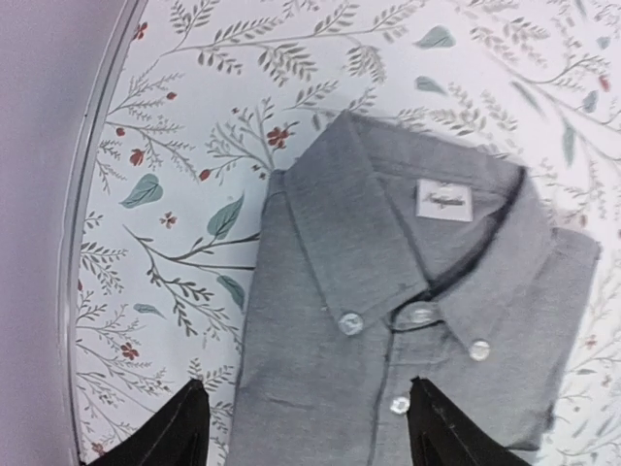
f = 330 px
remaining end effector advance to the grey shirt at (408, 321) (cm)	7.2
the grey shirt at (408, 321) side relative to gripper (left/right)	right
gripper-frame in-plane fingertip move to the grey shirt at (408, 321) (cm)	right: 5.5; down: 3.4
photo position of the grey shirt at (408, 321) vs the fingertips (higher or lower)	higher
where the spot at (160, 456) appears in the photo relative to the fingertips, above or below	below
